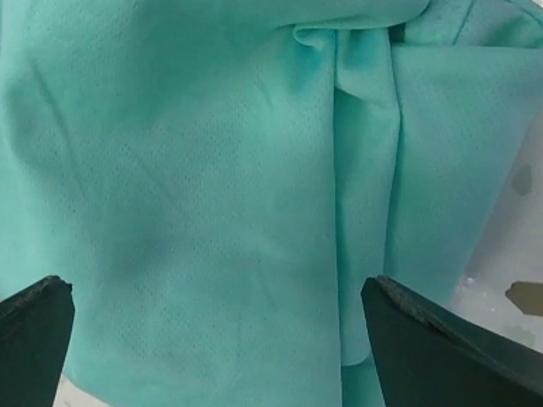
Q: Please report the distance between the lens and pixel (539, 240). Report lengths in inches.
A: 6.6
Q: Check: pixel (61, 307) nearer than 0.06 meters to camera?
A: No.
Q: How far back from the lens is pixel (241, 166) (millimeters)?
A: 173
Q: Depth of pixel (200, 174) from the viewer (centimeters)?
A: 17.4
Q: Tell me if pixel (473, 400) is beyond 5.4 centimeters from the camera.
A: Yes.
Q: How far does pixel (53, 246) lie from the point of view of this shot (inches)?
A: 6.5
